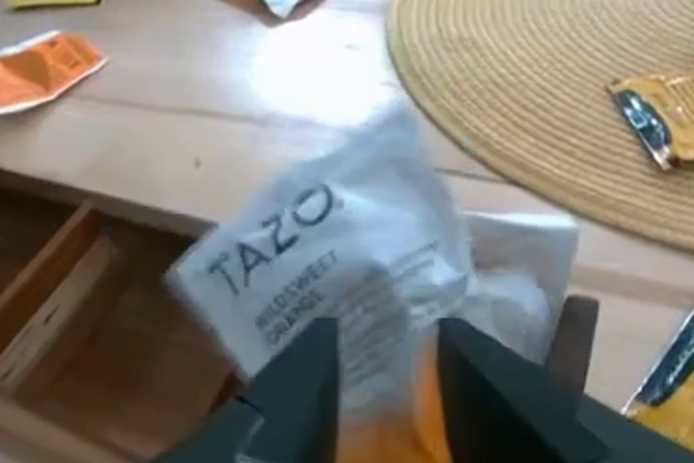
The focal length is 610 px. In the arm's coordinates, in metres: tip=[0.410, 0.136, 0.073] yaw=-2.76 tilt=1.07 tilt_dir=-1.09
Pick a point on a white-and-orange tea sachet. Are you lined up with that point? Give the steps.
White-and-orange tea sachet: pixel (328, 270)
Going straight down, the gripper lands at: (401, 359)
Gap right in the image ≈ -0.012 m
Gap up in the image ≈ 0.013 m
Image right, in the arm's axes = (cos(yaw), sin(yaw)) = (cos(-2.76), sin(-2.76)) = (-0.928, -0.372)
Image up, in the arm's axes = (-sin(yaw), cos(yaw)) = (0.372, -0.928)
Move = gap right × image right + gap up × image up = -0.012 × (-0.928, -0.372) + 0.013 × (0.372, -0.928) = (0.016, -0.008) m
Target = tip + move = (0.410, 0.136) + (0.016, -0.008) = (0.426, 0.128) m
Length of the move = √(0.016² + (-0.008)²) = 0.018 m
Lined up (within 0.02 m)? 0.018 < 0.02, so yes
